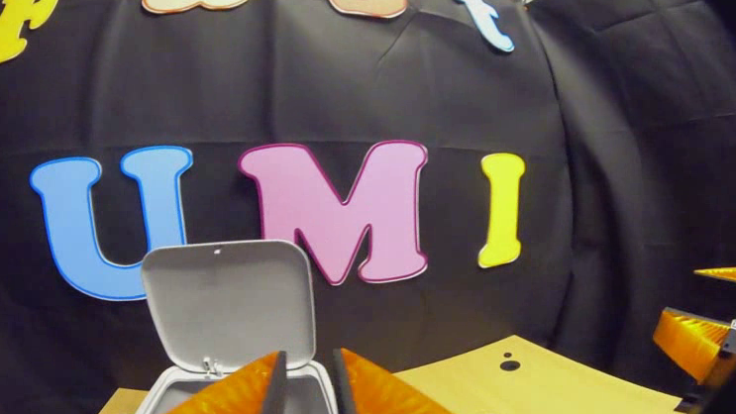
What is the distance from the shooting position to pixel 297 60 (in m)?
0.526

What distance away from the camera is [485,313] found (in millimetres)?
782

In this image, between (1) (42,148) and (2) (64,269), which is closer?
(1) (42,148)

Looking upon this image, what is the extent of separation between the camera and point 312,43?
21.08 inches

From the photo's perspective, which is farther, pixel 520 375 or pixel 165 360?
pixel 520 375

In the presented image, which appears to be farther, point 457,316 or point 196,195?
point 457,316

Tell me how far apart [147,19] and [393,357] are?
39.43 inches

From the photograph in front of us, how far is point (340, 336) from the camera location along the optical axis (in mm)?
617

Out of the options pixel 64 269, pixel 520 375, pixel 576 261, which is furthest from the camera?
pixel 576 261

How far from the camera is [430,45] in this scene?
645 millimetres

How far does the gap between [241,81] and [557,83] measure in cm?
94.7

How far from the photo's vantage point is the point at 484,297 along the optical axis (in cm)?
76.8

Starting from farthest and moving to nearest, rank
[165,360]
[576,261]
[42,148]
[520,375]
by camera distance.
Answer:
[576,261] > [520,375] > [165,360] > [42,148]

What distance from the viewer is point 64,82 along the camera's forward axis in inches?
12.99

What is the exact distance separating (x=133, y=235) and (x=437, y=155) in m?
0.617

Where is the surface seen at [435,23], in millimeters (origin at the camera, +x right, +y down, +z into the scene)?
(191, -511, 653)

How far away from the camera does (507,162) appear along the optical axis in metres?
0.734

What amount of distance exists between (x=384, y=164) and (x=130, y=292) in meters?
0.557

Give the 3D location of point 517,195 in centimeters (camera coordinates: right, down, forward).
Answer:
(39.1, -3.4, 75.8)

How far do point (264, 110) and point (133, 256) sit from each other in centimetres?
37.9

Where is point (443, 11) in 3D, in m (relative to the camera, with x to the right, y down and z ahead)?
(0.226, -0.574, 0.666)

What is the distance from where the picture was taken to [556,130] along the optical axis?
2.738 feet

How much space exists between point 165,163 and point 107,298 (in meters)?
0.316
